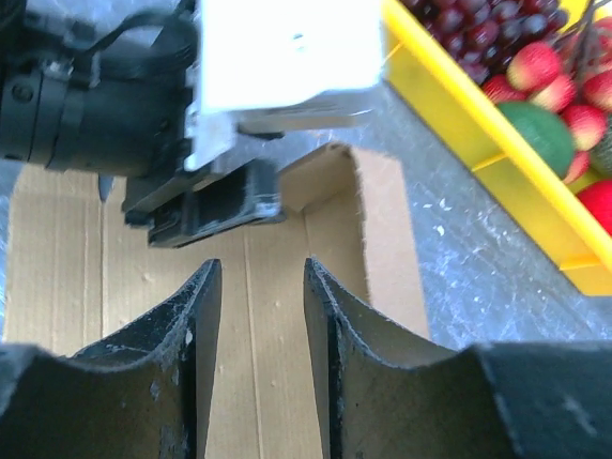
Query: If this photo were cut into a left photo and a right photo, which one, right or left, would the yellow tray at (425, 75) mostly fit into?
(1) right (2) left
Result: (1) right
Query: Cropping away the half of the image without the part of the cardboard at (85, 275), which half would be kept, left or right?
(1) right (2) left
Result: (2) left
